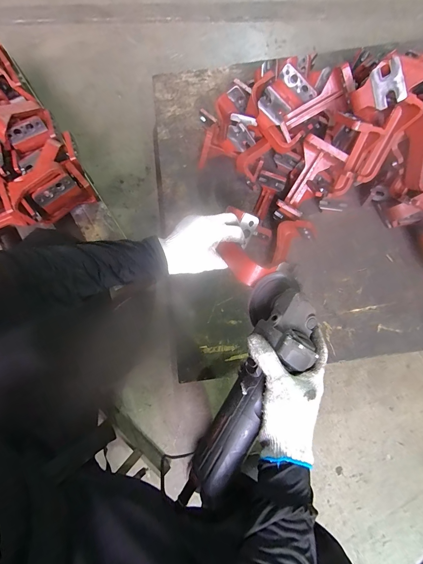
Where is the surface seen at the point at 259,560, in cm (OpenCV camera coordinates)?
(4.4, 25.8, 25.7)

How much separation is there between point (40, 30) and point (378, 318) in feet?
5.856

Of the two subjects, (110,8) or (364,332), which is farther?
(110,8)

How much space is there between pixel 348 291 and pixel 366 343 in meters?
0.132

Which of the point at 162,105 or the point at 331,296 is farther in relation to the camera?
the point at 162,105

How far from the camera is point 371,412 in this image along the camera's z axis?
717 mm

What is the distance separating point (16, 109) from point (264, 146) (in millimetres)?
692

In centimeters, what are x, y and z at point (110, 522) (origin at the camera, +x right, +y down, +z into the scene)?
(-12.6, 29.9, 34.6)

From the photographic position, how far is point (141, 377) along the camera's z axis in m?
0.771

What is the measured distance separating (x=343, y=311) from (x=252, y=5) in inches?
54.07

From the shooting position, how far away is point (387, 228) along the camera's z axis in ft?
2.385

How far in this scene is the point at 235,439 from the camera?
0.334 m

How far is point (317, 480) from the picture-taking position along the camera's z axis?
680 mm

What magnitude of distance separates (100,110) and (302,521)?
129.2 centimetres

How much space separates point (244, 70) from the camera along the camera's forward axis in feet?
3.017

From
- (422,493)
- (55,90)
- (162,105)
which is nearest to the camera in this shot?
(422,493)

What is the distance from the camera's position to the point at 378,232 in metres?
0.726

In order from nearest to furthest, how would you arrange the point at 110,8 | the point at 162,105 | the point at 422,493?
the point at 422,493
the point at 162,105
the point at 110,8

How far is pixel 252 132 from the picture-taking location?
71.0 centimetres

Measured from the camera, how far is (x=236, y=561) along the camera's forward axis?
269mm

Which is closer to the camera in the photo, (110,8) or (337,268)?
(337,268)

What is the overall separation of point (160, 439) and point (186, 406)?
9.9 centimetres

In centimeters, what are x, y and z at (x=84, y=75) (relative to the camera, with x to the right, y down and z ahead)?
(-52.5, -85.3, 113.2)
